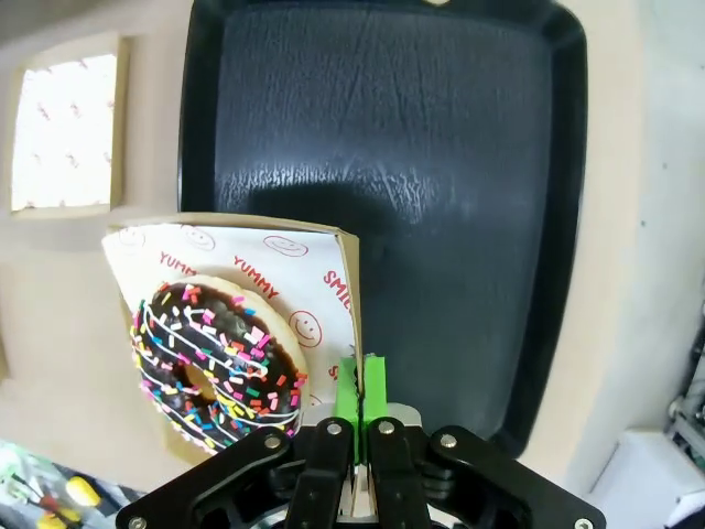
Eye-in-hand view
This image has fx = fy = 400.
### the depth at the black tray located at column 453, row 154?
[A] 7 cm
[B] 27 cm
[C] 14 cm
B

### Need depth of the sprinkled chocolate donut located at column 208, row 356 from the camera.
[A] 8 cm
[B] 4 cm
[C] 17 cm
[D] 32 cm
C

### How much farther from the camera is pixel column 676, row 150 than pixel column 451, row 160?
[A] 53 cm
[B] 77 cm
B

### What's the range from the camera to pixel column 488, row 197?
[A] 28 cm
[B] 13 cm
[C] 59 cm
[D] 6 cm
A

